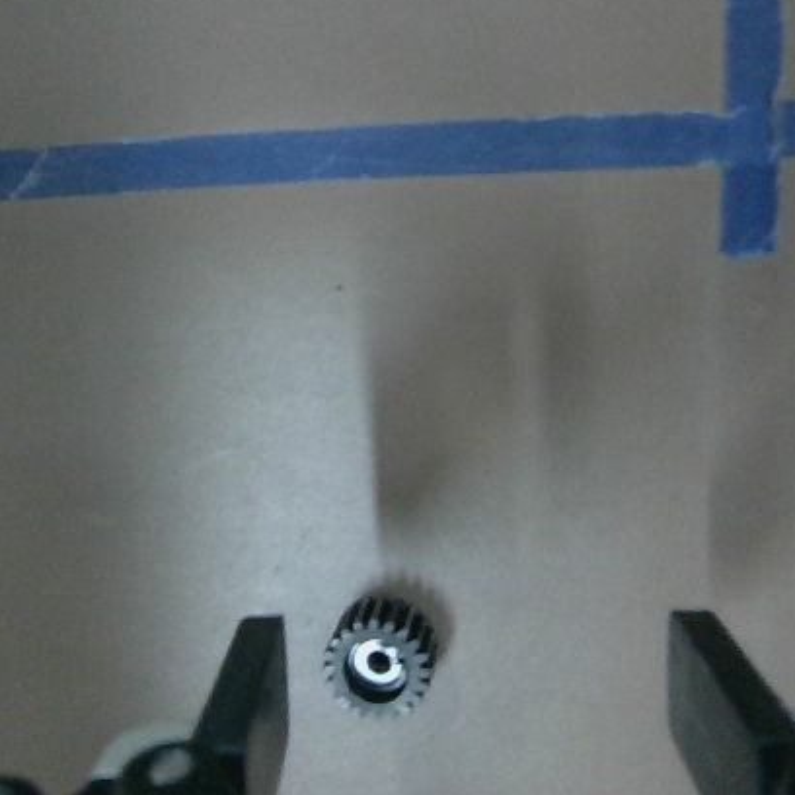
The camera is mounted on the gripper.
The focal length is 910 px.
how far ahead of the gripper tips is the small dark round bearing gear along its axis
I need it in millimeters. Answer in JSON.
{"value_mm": 21}
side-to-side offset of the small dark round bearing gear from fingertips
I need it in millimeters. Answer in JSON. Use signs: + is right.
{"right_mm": -16}
